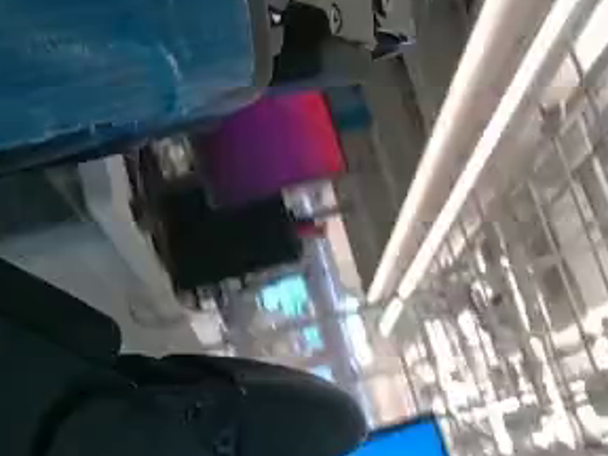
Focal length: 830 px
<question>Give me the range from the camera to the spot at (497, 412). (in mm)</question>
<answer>5593 mm.</answer>
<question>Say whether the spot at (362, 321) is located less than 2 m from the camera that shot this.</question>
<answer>No.</answer>
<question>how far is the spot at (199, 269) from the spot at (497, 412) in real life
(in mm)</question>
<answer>3908 mm.</answer>
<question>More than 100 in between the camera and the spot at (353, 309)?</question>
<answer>Yes.</answer>
